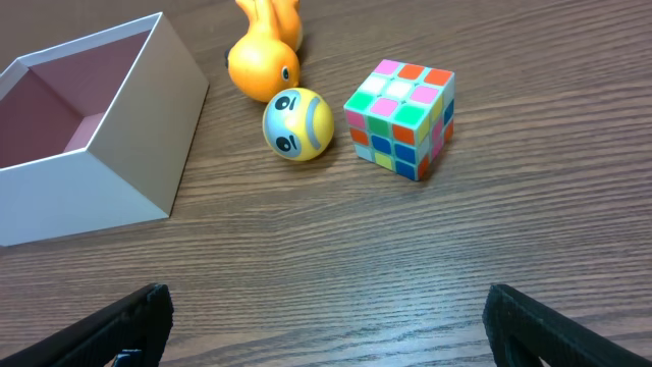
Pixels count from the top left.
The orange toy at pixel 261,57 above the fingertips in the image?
yes
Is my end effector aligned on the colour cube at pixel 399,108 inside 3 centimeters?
no
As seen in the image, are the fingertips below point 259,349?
no
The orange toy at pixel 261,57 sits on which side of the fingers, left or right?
left
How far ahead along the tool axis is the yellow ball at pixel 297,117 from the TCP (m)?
0.168 meters
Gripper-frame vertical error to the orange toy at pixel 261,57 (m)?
0.049 meters up
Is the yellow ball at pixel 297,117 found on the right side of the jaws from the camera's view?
no
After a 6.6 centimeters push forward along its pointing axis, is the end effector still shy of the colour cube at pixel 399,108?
yes
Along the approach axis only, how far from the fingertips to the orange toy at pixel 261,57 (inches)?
9.8 inches
